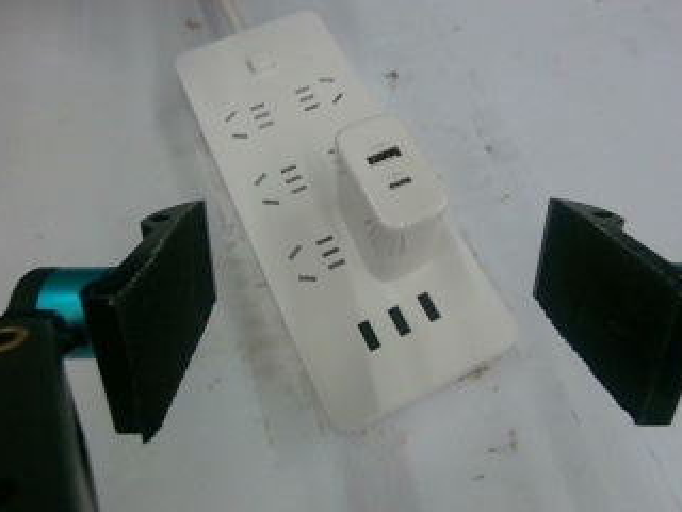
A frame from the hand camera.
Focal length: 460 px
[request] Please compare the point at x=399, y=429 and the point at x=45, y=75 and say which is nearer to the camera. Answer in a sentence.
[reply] Comparing the point at x=399, y=429 with the point at x=45, y=75, the nearer to the camera is the point at x=399, y=429.
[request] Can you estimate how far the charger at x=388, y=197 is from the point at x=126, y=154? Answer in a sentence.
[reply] The point at x=126, y=154 and the charger at x=388, y=197 are 178 millimeters apart.
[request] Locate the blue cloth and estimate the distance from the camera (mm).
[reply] I can't spot any blue cloth.
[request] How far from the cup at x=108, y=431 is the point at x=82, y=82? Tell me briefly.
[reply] No cup in view, so I can't say.
